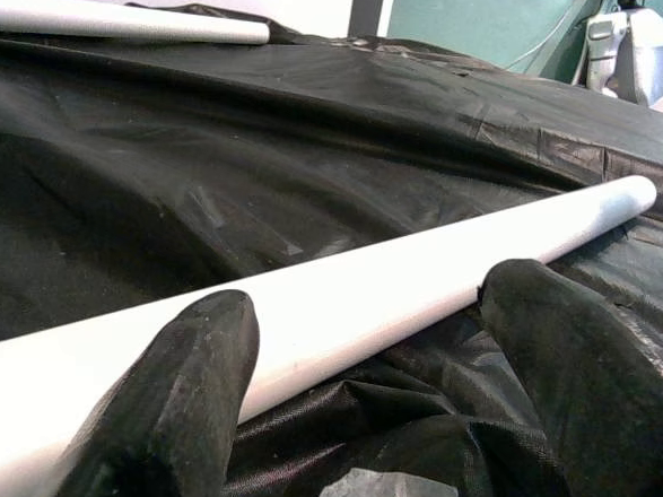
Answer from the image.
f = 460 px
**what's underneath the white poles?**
A black plastic-like sheet

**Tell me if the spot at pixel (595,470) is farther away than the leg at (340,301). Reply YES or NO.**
NO

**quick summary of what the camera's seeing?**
Two dark gripper fingers are positioned at a long white rounded pole on a wrinkled black plastic-like sheet, with another white pole farther back.

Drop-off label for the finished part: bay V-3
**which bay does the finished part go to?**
Bay V-3

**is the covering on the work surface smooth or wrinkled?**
Wrinkled

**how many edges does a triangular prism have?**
9 edges

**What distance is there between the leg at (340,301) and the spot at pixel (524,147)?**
25.2 centimetres

